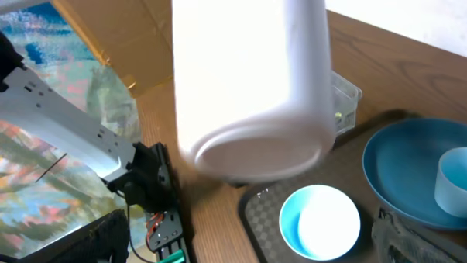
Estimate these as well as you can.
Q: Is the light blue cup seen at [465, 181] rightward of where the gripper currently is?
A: yes
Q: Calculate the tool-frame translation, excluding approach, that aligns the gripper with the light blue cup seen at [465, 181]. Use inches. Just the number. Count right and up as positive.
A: [12.6, -5.4]
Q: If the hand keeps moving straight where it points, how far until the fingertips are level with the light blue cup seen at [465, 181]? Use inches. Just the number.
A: 9.2
